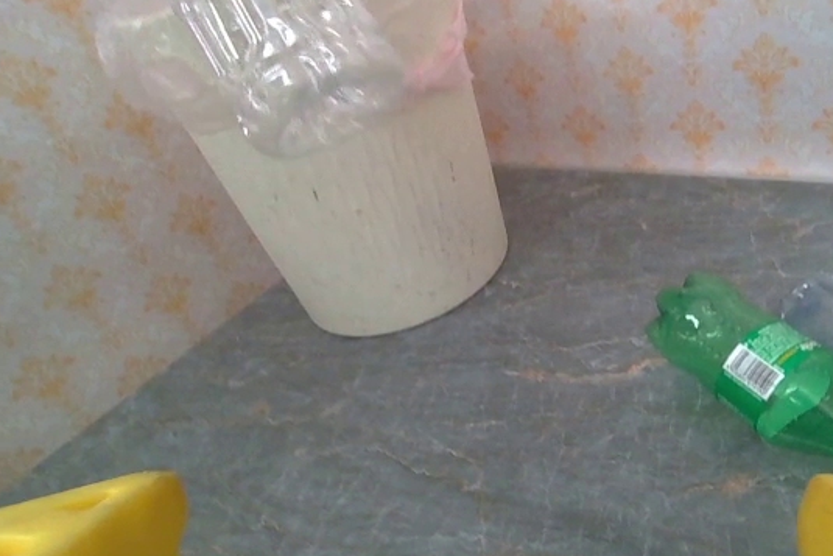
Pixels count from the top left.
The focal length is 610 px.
Is the straight-line distance between the gripper's fingertips and the green bottle located at (766,366) at most 50 cm?
yep
Does the liner located at (433,0) have to shift right to be in line with the gripper, which stays put?
yep
Going by the picture alone, is the green bottle located at (766,366) up or down from the liner located at (433,0)? One word.
down
